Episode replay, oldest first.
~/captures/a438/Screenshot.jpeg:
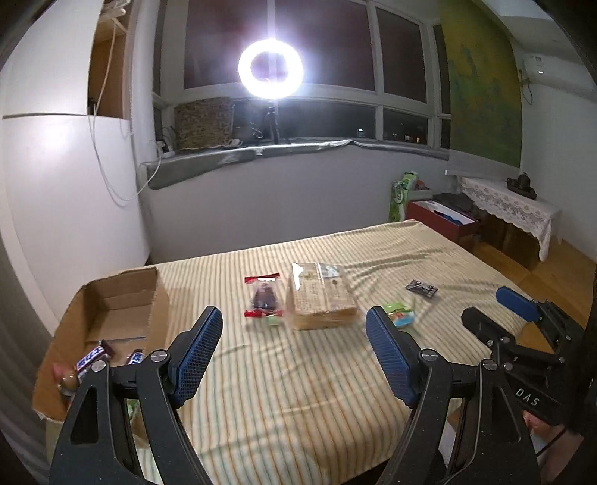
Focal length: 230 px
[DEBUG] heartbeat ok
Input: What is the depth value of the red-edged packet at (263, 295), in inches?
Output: 12.1
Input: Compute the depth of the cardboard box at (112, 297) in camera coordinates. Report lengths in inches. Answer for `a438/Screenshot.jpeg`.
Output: 11.3
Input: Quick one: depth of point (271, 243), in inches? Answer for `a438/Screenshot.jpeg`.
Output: 37.1
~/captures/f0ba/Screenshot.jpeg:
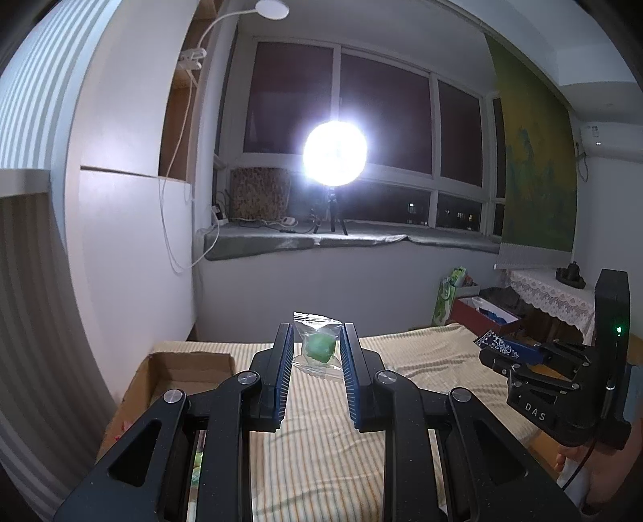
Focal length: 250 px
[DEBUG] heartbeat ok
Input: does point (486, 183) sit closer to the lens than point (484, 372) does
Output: No.
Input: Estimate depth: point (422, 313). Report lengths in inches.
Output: 43.8
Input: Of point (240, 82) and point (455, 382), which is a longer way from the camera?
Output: point (240, 82)
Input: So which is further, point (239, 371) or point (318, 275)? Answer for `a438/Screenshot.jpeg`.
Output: point (318, 275)
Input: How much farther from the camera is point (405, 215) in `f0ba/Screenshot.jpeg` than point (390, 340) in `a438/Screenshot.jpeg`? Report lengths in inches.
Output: 67.3
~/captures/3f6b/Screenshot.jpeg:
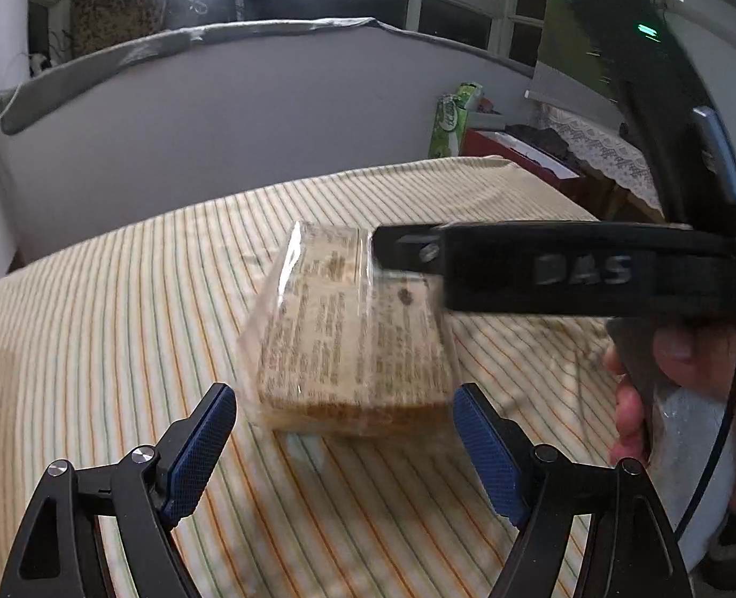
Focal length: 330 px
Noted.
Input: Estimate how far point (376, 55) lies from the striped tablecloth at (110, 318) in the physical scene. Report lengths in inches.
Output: 29.6
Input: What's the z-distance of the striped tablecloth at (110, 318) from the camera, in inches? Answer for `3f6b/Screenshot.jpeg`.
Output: 6.1
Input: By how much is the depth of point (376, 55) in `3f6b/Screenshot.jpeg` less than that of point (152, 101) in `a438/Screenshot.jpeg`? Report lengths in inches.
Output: 6.5
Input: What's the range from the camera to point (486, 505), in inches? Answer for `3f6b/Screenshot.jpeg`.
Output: 4.4
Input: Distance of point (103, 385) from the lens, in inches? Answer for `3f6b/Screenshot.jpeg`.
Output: 4.9
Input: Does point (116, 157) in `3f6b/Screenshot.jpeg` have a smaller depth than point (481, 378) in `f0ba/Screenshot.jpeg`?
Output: No.
